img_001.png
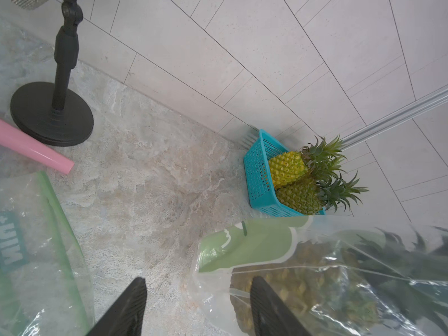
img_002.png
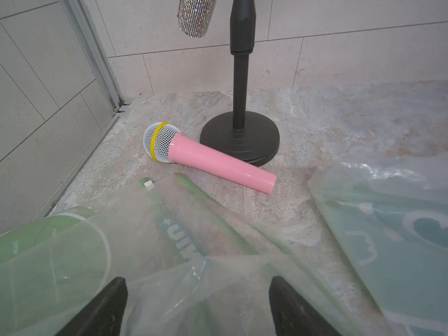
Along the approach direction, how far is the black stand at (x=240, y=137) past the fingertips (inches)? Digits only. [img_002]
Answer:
7.2
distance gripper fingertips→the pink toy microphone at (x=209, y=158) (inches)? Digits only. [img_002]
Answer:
5.6
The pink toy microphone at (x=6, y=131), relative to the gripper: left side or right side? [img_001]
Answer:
left
